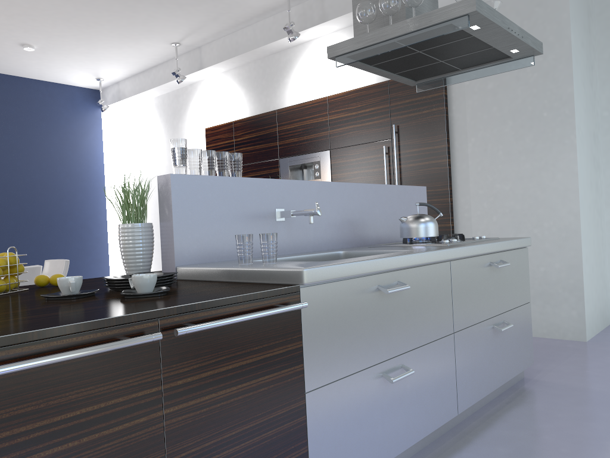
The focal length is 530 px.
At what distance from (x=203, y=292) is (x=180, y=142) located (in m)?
0.86

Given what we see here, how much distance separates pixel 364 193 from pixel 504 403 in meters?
1.45

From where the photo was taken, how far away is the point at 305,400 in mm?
1764

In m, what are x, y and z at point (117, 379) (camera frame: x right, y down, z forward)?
(-0.45, 0.36, 1.26)

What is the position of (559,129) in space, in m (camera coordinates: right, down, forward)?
(2.10, -0.83, 4.38)

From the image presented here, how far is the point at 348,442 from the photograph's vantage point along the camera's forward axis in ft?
6.32

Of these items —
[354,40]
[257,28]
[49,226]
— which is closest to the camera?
[354,40]

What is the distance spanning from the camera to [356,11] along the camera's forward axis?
3.06 m

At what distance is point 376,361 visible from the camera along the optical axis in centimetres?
208

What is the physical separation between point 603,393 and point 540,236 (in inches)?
67.8

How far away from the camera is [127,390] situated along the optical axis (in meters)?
1.28

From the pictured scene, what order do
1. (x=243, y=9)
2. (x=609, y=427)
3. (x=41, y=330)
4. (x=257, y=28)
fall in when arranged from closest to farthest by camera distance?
(x=41, y=330) → (x=609, y=427) → (x=243, y=9) → (x=257, y=28)

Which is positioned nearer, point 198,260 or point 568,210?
point 198,260

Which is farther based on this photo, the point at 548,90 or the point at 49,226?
the point at 49,226

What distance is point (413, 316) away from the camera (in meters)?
2.30

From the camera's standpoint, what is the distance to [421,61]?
3.30 m

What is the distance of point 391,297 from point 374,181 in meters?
3.46

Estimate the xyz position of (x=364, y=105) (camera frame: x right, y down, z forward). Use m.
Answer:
(0.63, -1.30, 5.57)

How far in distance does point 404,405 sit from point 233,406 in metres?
0.96

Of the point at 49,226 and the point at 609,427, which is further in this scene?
the point at 49,226

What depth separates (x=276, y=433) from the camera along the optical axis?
65.0 inches

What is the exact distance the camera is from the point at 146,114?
332 inches

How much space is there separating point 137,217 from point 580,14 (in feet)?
13.8
